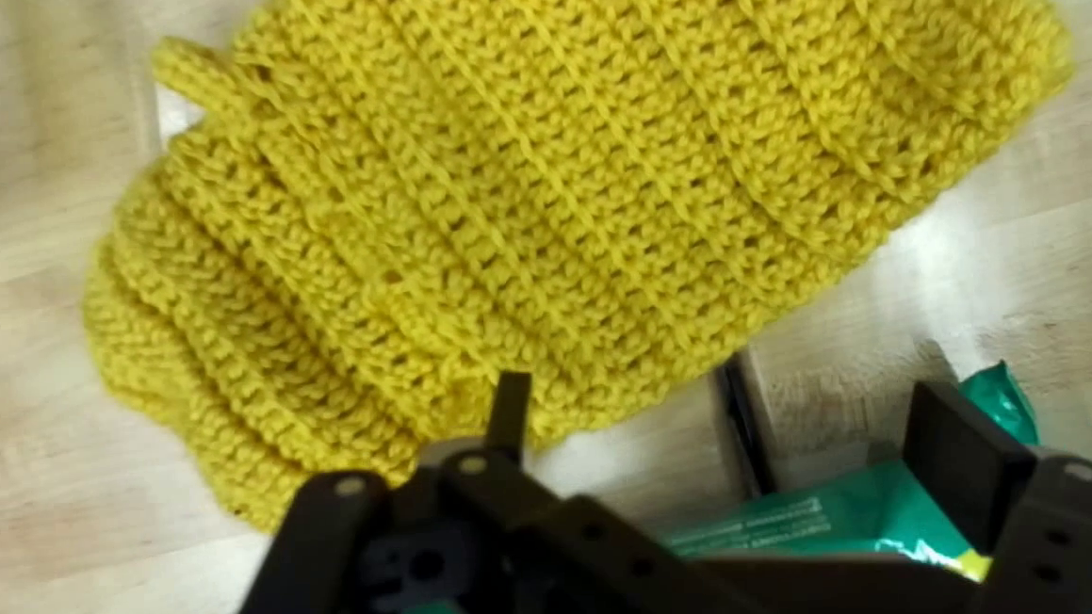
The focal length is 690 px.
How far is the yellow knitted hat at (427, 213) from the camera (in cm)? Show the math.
Real size ≈ 27.6 cm
Edge pixels: (86, 318), (1058, 21)
Size in pixels = √((1058 − 86)² + (318 − 21)²) = 1016 px
Depth = focal length × real size ÷ size in pixels = 690 × 27.6 ÷ 1016 = 18.7 cm
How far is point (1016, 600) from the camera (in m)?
0.077
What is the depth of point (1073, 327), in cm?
20.2
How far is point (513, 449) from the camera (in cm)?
12.6
